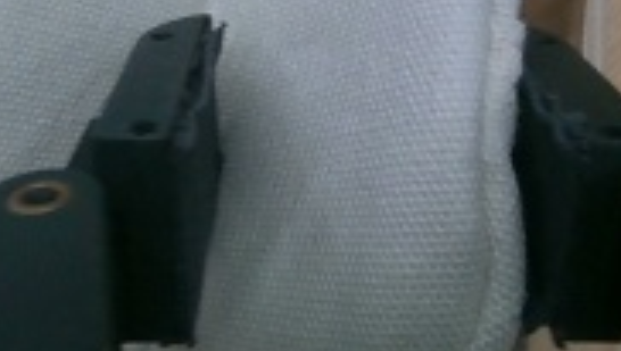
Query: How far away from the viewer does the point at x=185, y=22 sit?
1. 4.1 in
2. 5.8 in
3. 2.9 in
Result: 1. 4.1 in
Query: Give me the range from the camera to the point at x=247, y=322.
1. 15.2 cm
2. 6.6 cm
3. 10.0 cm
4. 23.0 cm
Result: 3. 10.0 cm
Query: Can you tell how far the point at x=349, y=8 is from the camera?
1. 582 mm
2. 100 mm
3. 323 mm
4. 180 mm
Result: 2. 100 mm
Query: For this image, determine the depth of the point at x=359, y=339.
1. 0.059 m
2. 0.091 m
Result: 2. 0.091 m
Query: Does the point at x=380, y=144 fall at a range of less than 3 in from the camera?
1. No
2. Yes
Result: 1. No
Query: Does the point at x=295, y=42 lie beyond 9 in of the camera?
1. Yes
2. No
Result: 2. No
